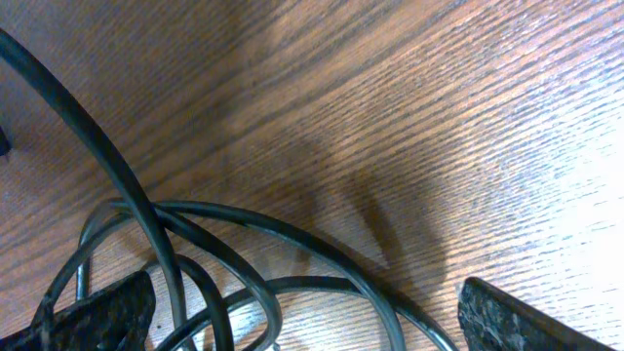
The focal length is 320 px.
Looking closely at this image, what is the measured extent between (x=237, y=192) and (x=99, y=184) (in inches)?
3.15

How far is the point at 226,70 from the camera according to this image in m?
0.117

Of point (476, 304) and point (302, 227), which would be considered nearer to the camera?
point (476, 304)

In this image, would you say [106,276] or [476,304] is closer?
[476,304]

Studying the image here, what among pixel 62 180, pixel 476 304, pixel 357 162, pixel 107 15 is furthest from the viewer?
pixel 62 180

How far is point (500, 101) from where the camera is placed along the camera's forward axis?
0.090 m

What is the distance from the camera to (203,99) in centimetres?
12.3

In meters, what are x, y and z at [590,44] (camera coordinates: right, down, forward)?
(0.072, -0.033, 0.080)

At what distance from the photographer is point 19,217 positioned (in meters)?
0.187

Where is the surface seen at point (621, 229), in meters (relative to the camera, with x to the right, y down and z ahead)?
(0.087, 0.015, 0.088)

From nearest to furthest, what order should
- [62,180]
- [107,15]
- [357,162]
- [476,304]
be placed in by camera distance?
[476,304], [357,162], [107,15], [62,180]

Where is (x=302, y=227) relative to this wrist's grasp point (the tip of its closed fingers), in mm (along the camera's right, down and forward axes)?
(-2, -14, 28)

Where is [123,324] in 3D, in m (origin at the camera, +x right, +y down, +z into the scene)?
(-0.047, 0.038, 0.080)

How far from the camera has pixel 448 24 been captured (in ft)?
0.294

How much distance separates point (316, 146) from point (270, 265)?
2.18 inches

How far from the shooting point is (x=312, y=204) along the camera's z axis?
11.9cm

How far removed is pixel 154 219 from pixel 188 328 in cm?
5.0

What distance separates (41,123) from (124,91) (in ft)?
0.206

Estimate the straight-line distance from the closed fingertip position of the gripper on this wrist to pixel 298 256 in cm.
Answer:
3.2

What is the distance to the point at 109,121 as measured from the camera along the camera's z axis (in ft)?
0.470

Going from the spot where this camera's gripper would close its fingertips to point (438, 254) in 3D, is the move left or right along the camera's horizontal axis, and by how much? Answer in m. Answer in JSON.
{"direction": "right", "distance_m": 0.044}

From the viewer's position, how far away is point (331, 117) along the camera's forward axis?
0.108m

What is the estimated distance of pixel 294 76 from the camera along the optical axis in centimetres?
10.9

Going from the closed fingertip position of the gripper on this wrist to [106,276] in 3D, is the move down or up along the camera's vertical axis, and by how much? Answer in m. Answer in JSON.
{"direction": "down", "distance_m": 0.021}

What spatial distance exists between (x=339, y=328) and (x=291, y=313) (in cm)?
2.2

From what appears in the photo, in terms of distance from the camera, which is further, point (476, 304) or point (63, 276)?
point (63, 276)

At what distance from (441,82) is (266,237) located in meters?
0.086
